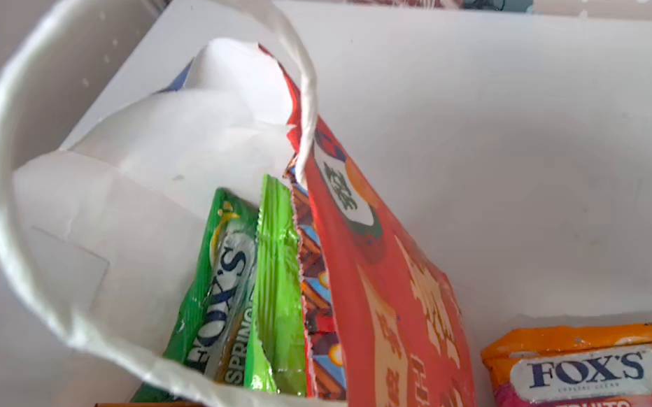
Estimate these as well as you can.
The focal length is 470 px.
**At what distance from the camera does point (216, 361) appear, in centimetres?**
28.1 centimetres.

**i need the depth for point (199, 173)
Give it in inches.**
10.8 inches.

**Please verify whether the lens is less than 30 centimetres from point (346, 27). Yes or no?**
No.

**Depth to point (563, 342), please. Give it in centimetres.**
31.4 centimetres.

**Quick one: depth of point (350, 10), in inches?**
25.0 inches.

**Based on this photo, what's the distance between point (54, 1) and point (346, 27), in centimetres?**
45.1 centimetres.

